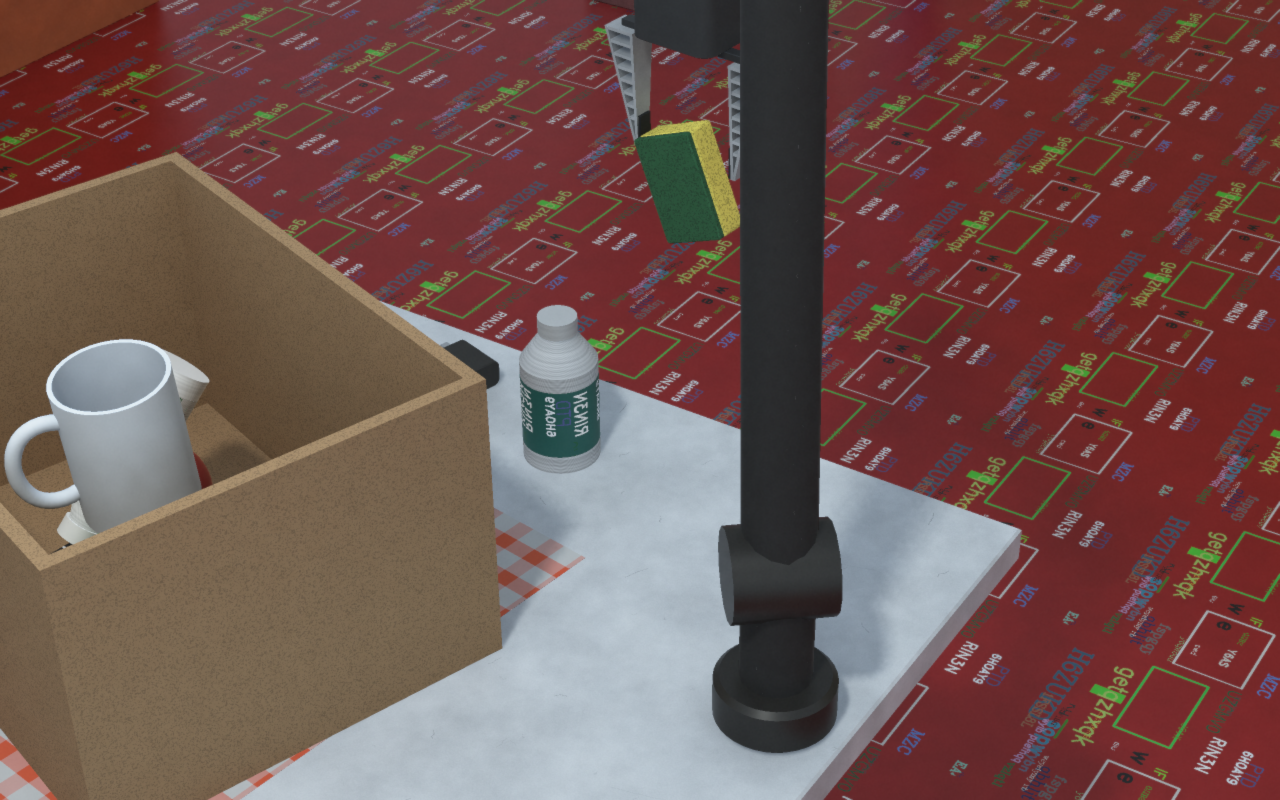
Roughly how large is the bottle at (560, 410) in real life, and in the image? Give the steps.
Actual size ≈ 13.1 cm
Edges: (557, 305), (562, 473)
Size in pixels = √((562 − 557)² + (473 − 305)²) = 168 px
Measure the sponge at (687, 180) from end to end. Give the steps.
Actual size ≈ 9.0 cm
Edges: (670, 125), (706, 240)
Size in pixels = √((706 − 670)² + (240 − 125)²) = 121 px
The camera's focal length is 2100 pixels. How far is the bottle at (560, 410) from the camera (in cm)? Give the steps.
Distance = focal length × actual size ÷ size in pixels = 2100 × 13.1 ÷ 168 = 163.8 cm
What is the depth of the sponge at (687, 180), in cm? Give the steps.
Distance = focal length × actual size ÷ size in pixels = 2100 × 9.0 ÷ 121 = 156.2 cm
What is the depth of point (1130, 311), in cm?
296.1
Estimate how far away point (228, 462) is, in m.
1.610
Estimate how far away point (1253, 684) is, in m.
2.312
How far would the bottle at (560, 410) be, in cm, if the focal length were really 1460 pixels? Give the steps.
Distance = focal length × actual size ÷ size in pixels = 1460 × 13.1 ÷ 168 = 113.8 cm
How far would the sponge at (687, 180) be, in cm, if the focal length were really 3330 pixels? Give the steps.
Distance = focal length × actual size ÷ size in pixels = 3330 × 9.0 ÷ 121 = 247.7 cm
